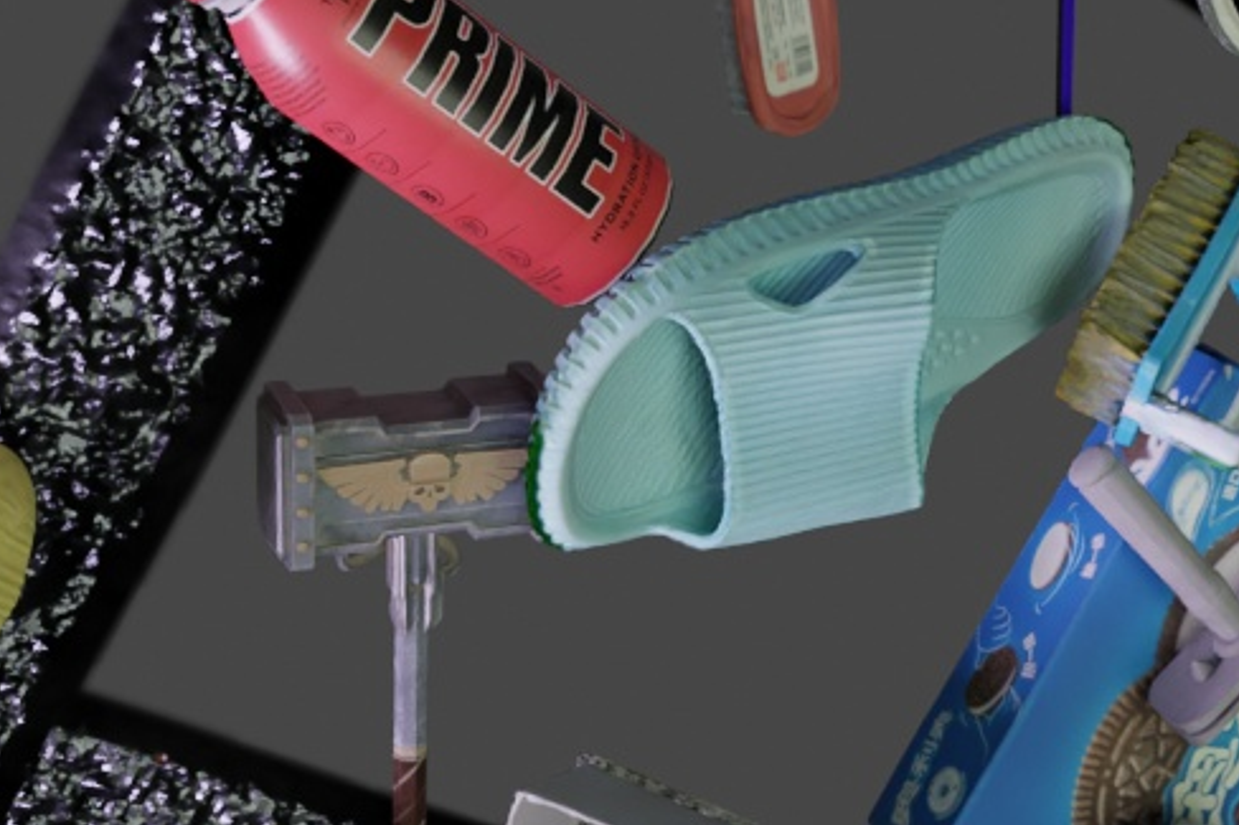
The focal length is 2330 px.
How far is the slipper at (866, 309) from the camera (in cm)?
81.3
